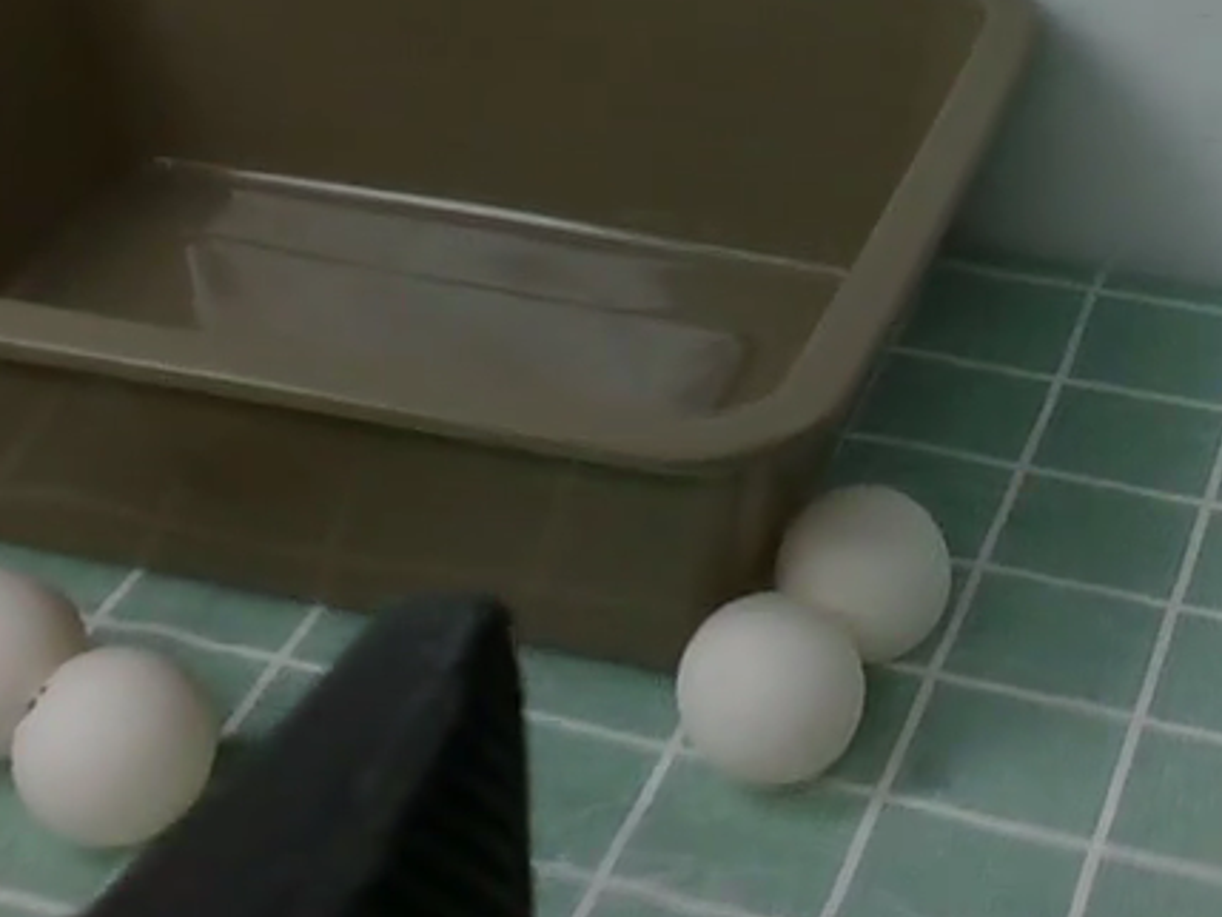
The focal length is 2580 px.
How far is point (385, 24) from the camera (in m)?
0.747
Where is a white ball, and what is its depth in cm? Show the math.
Location: (764, 682)
Opposite edges: (727, 776), (811, 607)
Size in the image = sqrt((811 - 727)^2 + (776 - 607)^2) = 189 px
True size: about 4.0 cm
Depth = focal length * true size / size in the image = 2580 * 4.0 / 189 = 54.6 cm
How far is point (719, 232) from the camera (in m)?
0.745
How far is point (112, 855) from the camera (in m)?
0.563
